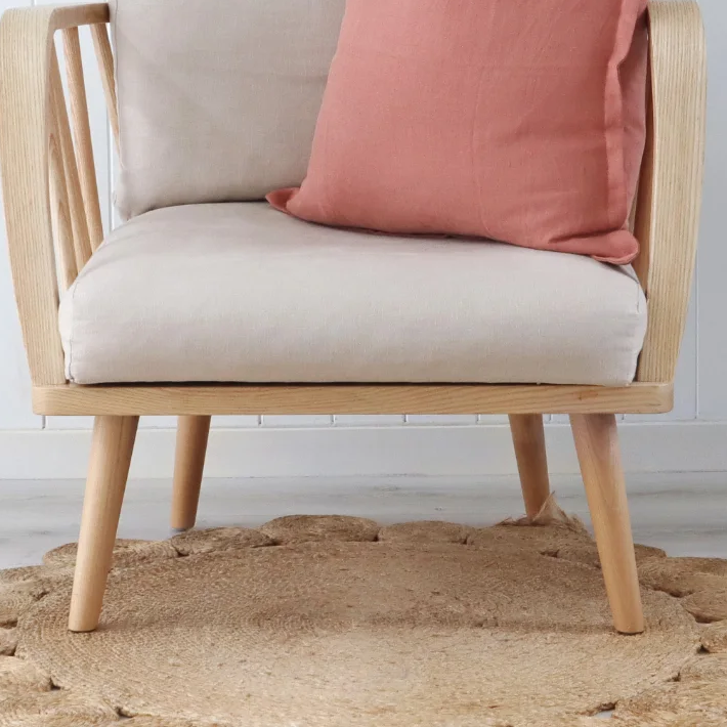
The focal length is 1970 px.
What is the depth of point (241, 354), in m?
1.877
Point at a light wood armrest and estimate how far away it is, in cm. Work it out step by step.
Location: (671, 178)
Endpoints: (661, 381), (680, 0)
Apparent size = √((680 − 661)² + (381 − 0)²) = 381 px
Physical size ≈ 37.5 cm
Depth = focal length × physical size ÷ apparent size = 1970 × 37.5 ÷ 381 = 193.9 cm
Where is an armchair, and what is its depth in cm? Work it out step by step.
Location: (115, 407)
Endpoints: (12, 258), (678, 340)
Apparent size = √((678 − 12)² + (340 − 258)²) = 671 px
Physical size ≈ 65.9 cm
Depth = focal length × physical size ÷ apparent size = 1970 × 65.9 ÷ 671 = 193.5 cm
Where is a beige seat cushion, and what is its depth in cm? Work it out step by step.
Location: (338, 305)
Endpoints: (63, 297), (641, 317)
Apparent size = √((641 − 63)² + (317 − 297)²) = 578 px
Physical size ≈ 55.2 cm
Depth = focal length × physical size ÷ apparent size = 1970 × 55.2 ÷ 578 = 188.1 cm
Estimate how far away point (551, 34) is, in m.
2.005
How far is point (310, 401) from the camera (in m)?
1.908
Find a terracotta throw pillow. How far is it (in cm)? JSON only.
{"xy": [493, 63], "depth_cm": 201.3}
